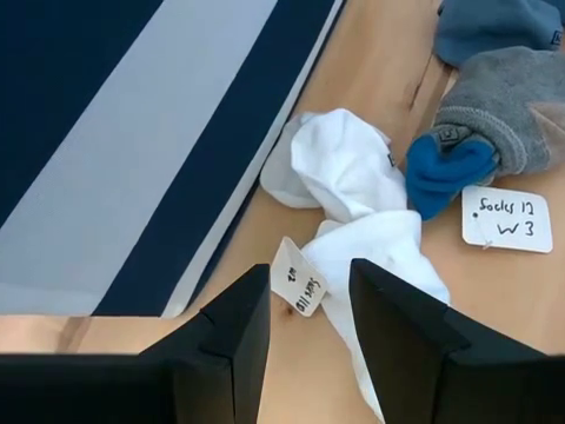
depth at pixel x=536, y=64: 23cm
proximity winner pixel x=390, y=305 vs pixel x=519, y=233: pixel x=390, y=305
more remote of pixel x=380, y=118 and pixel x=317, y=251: pixel x=380, y=118
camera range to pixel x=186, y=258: 22cm
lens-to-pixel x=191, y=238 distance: 21cm
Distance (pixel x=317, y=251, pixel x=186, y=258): 7cm
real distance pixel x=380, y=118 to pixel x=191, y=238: 16cm
